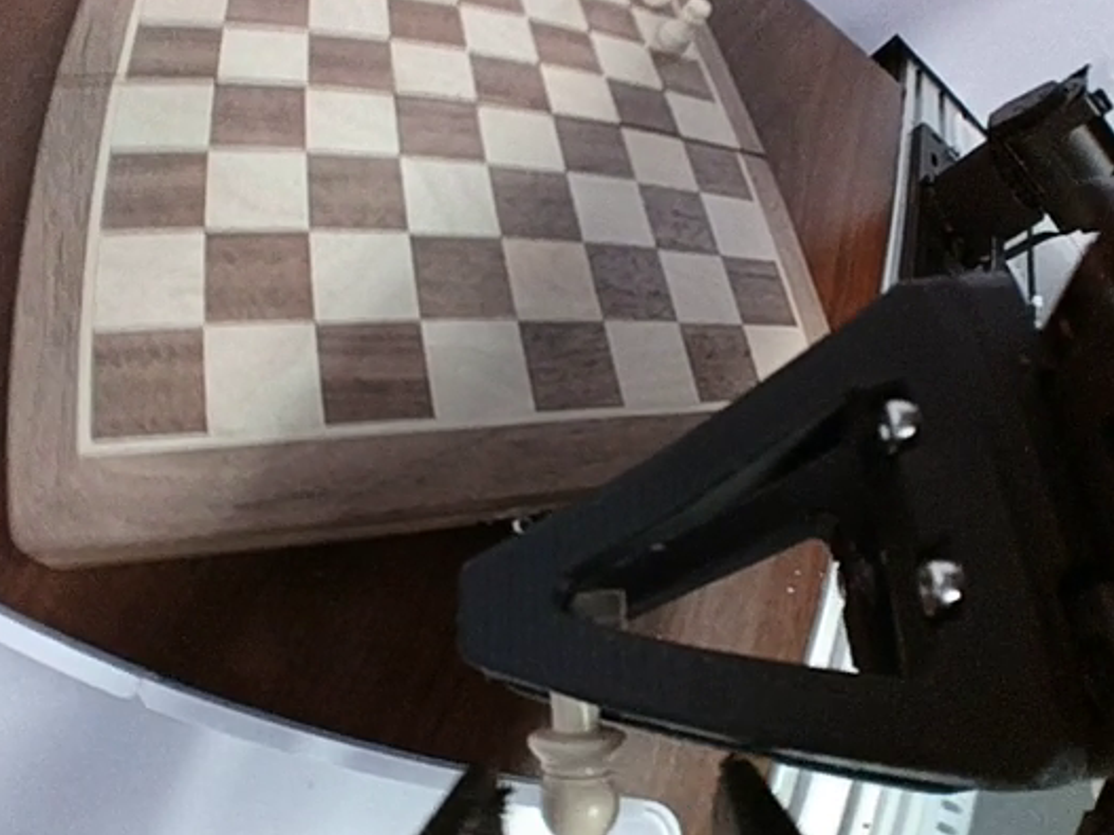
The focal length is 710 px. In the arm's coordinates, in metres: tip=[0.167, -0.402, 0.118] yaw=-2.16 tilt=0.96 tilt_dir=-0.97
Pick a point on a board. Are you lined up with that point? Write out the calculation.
Board: at (390, 256)
Spot straight below the gripper: (612, 794)
Offset right in the image ≈ -0.033 m
Offset up in the image ≈ 0.136 m
Image right, in the arm's axes = (cos(yaw), sin(yaw)) = (cos(-2.16), sin(-2.16)) = (-0.556, -0.831)
Image up, in the arm's axes = (-sin(yaw), cos(yaw)) = (0.831, -0.556)
Move = offset right · image right + offset up · image up = -0.033 · (-0.556, -0.831) + 0.136 · (0.831, -0.556) = (0.131, -0.048) m
New position = tip + move = (0.167, -0.402) + (0.131, -0.048) = (0.298, -0.450) m
Distance to move = √(0.131² + (-0.048)²) = 0.140 m
Lined up (within 0.02 m)? 0.140 ≥ 0.02, so no
